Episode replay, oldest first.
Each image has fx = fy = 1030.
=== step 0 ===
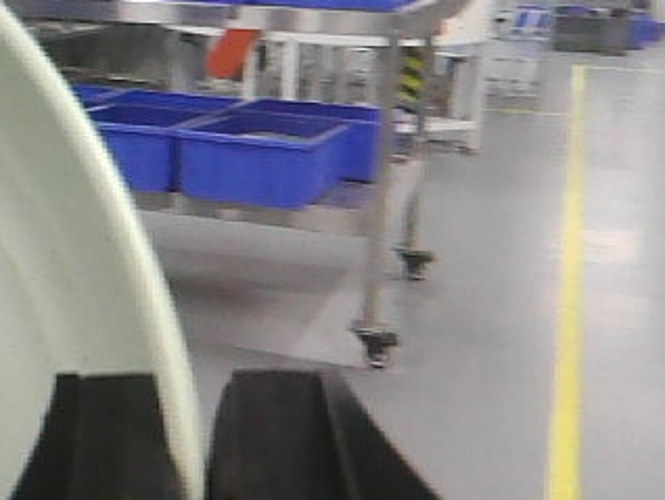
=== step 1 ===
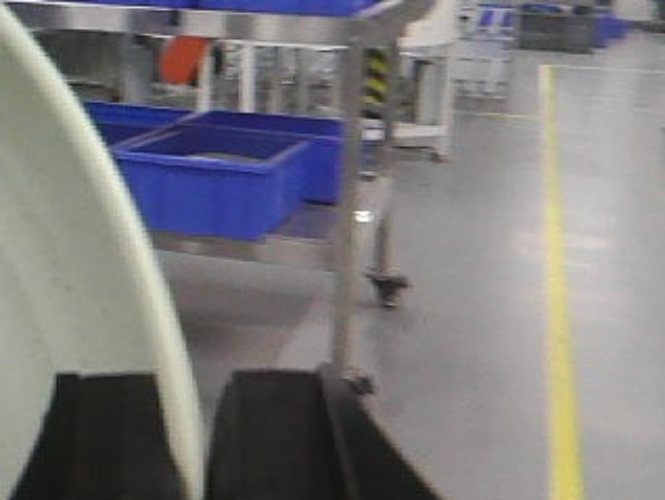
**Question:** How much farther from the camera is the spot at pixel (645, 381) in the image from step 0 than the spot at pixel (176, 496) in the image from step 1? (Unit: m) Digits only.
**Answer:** 2.48

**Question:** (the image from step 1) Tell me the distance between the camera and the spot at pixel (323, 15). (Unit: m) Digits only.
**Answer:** 2.15

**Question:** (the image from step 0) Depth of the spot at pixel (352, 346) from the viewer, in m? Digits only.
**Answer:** 2.62

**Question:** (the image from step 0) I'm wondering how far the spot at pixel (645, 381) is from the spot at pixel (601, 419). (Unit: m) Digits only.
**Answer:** 0.25

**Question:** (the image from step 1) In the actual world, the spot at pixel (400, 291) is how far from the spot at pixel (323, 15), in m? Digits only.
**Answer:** 0.92

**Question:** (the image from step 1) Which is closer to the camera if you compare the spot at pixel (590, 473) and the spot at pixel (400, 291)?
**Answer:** spot at pixel (590, 473)

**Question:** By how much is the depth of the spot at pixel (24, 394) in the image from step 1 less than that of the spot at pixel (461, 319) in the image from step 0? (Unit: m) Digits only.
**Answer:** 2.68

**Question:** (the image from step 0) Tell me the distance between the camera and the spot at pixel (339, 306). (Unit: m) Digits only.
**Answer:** 2.84

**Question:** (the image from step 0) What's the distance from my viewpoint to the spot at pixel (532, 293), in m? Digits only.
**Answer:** 3.04

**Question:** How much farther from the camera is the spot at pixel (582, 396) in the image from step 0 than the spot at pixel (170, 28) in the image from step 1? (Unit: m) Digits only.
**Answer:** 0.35

